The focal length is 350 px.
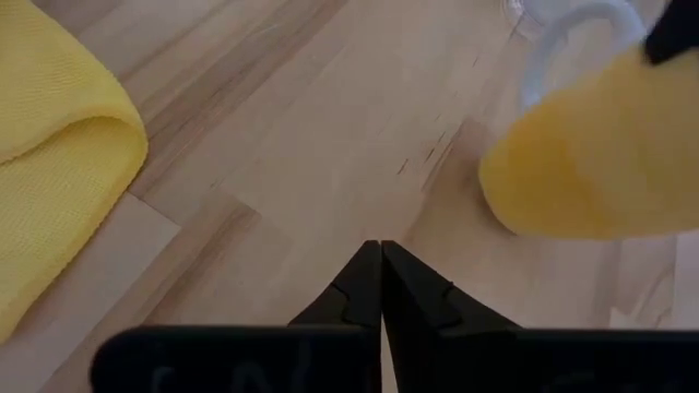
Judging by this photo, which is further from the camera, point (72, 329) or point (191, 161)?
point (191, 161)

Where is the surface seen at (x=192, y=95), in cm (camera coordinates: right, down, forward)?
(-8.0, -5.3, 17.8)

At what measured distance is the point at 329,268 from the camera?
171mm

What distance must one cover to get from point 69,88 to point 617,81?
0.728 ft

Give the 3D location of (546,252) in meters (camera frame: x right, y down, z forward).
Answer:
(0.121, 0.032, 0.218)

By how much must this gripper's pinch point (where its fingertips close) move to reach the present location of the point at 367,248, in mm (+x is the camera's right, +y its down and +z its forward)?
(-6, -6, -10)

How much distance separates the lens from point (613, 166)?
0.14m

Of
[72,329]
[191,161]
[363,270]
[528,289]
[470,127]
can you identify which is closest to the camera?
[363,270]

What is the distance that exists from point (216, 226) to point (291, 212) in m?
0.04

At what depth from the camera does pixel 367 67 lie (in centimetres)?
22.2

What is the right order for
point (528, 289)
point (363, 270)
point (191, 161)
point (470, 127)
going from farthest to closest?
point (470, 127) > point (528, 289) > point (191, 161) > point (363, 270)

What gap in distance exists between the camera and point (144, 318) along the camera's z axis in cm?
13.9

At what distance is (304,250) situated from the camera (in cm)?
16.9

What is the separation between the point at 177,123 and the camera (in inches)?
6.70

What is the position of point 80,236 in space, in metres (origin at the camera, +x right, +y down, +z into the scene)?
(-0.105, 0.014, 0.136)

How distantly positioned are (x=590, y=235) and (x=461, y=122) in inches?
4.05

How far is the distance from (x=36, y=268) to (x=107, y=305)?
0.088 ft

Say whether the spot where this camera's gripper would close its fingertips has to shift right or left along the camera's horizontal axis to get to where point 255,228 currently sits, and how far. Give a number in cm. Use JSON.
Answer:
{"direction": "left", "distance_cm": 5.5}

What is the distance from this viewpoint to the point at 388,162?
0.20 meters

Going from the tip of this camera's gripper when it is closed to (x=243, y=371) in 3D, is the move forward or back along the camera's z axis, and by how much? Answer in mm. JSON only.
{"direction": "back", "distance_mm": 74}

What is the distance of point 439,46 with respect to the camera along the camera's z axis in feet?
0.82

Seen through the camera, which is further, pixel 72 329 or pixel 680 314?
pixel 680 314

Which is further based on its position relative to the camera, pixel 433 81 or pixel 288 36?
pixel 433 81

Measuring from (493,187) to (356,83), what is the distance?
10.0cm

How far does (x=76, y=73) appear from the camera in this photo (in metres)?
0.15

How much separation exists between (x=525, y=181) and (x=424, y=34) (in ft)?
0.45

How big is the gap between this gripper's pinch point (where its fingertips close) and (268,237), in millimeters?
75
